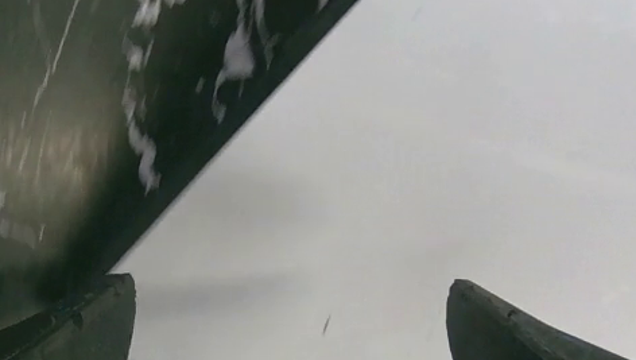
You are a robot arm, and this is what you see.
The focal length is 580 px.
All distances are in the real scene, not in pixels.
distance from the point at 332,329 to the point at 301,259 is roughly 3.4 centimetres
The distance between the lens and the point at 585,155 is 20.4 centimetres.
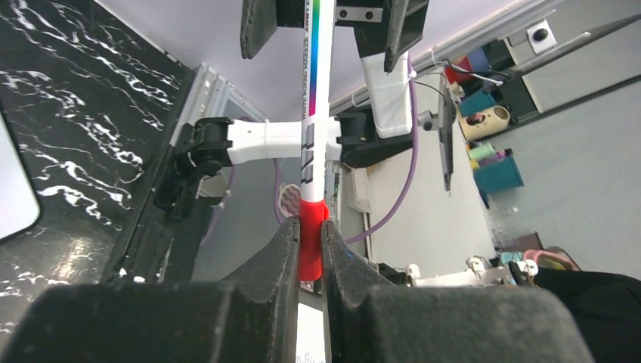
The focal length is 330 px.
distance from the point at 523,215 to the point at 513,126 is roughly 77.8 centimetres
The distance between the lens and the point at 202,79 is 76.7 centimetres.
